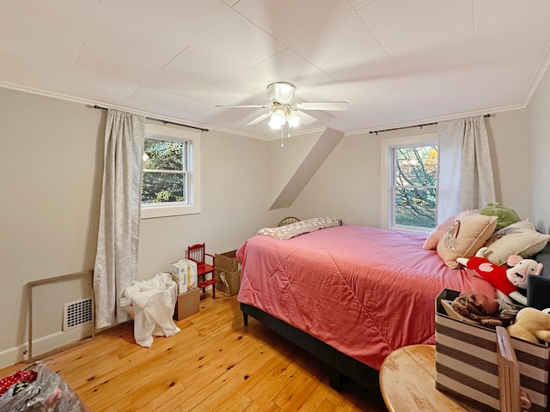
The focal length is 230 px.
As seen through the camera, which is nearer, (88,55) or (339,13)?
(339,13)

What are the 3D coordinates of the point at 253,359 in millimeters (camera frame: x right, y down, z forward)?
(-183, 1331, 2033)

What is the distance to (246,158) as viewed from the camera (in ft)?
12.6

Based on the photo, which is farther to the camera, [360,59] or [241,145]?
[241,145]

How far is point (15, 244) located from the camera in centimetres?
200

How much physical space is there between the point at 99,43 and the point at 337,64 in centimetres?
151

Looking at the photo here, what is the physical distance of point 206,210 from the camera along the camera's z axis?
11.0ft

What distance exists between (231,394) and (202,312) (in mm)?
1261

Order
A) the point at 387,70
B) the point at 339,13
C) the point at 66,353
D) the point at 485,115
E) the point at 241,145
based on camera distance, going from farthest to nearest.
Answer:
the point at 241,145 > the point at 485,115 > the point at 66,353 > the point at 387,70 > the point at 339,13

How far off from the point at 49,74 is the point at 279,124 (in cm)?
180

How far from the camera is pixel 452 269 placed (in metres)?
1.51

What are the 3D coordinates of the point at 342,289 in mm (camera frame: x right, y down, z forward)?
(483, 600, 1678)

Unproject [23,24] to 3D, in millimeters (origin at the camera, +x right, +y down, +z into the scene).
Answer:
(-1343, -971, 1252)

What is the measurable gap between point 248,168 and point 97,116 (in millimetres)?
2064

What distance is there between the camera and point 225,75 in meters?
1.79

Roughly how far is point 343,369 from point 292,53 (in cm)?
215

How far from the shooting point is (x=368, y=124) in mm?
3195

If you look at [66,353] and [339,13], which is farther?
[66,353]

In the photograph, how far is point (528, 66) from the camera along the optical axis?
1653 millimetres

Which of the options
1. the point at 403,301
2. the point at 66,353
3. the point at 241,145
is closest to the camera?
the point at 403,301

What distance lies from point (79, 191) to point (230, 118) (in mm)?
1766

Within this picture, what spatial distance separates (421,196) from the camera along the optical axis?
3.24m

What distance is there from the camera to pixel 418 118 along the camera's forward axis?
112 inches
